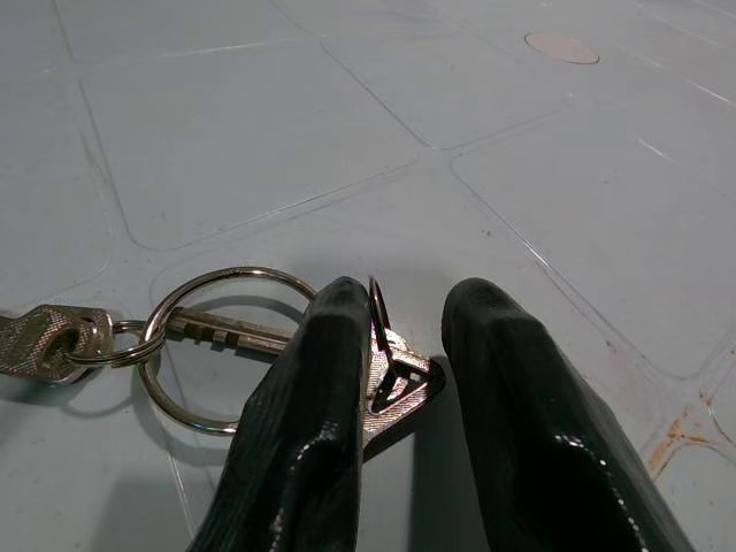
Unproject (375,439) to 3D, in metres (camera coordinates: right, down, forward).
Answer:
(0.002, 0.036, 0.098)

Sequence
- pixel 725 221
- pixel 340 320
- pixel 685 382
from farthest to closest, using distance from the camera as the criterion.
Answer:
1. pixel 725 221
2. pixel 685 382
3. pixel 340 320

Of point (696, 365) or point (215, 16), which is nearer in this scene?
point (696, 365)

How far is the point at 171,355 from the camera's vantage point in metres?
0.103

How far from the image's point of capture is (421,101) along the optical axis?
19.6cm

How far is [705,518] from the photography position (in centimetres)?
9.2

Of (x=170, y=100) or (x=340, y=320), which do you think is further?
(x=170, y=100)

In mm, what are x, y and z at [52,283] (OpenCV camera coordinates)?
(-72, 2, 106)

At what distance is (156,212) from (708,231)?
17.9cm

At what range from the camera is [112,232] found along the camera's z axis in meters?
0.121

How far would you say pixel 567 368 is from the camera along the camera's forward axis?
0.069 m

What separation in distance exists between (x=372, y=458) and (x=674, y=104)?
24.3 cm

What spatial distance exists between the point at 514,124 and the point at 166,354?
0.161 metres

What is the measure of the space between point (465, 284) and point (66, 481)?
89mm

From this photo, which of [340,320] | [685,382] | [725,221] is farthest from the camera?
[725,221]

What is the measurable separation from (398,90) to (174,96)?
9.1cm

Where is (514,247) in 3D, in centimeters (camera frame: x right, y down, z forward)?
(4.4, -0.7, 13.9)

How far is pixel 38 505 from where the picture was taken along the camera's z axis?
0.081 m

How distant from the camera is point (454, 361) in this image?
100mm

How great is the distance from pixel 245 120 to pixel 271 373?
0.114 m

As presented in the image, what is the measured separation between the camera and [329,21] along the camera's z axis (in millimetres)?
247

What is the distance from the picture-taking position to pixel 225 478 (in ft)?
0.213

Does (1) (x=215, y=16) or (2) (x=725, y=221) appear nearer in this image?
(2) (x=725, y=221)
